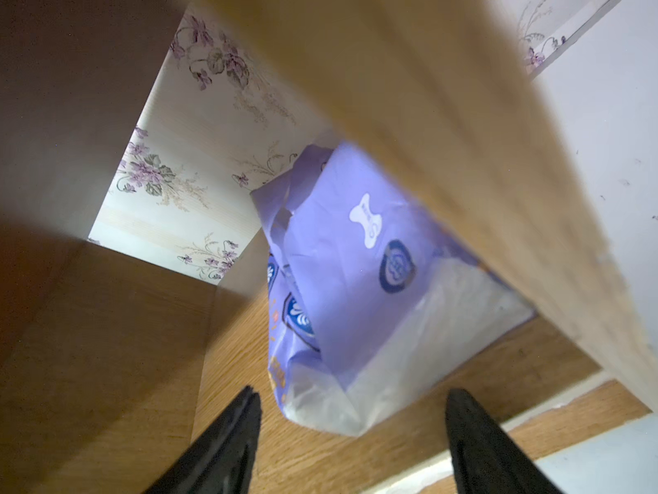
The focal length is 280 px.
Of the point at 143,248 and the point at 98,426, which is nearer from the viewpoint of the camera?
the point at 98,426

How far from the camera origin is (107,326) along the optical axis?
27.2cm

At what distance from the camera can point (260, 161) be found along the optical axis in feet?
1.397

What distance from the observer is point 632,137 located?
0.219 m

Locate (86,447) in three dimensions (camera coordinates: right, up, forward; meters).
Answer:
(-0.181, -0.140, 0.220)

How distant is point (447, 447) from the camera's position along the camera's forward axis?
0.091m

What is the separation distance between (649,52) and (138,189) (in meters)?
0.630

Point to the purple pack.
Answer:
(356, 274)

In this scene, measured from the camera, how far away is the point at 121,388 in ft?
0.829

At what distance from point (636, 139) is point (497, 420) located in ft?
0.925

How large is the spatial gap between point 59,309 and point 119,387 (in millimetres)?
82

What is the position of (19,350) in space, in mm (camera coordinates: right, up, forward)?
(-237, -74, 229)

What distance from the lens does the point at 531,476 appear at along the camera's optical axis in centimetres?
5.8

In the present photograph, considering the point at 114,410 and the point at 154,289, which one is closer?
the point at 114,410

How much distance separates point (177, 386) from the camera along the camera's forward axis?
27.9 cm

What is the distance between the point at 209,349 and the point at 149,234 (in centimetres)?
31.4

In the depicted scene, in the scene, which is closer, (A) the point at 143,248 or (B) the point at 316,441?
(B) the point at 316,441

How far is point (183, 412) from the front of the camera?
27.0 centimetres
